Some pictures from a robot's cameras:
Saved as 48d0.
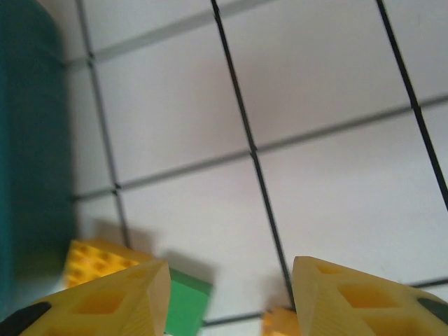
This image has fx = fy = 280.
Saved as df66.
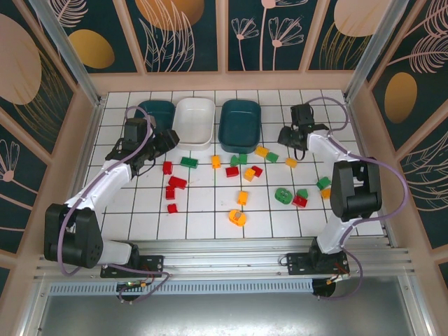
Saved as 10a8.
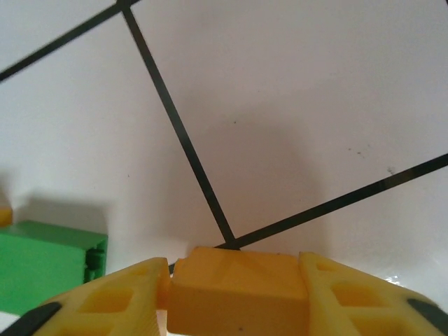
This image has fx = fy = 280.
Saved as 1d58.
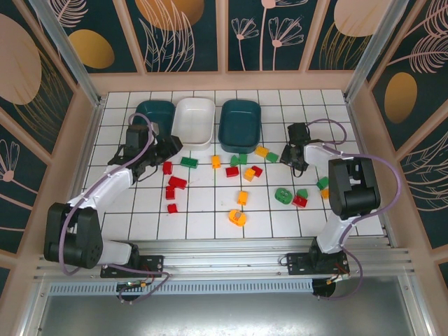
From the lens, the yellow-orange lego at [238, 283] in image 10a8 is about 7.8 cm away.
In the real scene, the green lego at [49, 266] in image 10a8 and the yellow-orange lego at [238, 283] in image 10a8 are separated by 7.1 cm, point to point.
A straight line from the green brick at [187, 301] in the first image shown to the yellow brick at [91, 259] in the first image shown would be 6.6 cm long.
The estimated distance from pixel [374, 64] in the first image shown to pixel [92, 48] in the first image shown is 19.8 cm.
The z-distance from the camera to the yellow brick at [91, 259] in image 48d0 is 17.2 cm.
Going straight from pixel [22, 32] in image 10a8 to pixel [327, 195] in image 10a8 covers 13.5 cm.
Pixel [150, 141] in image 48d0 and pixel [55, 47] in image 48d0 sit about 9.9 cm from each other.
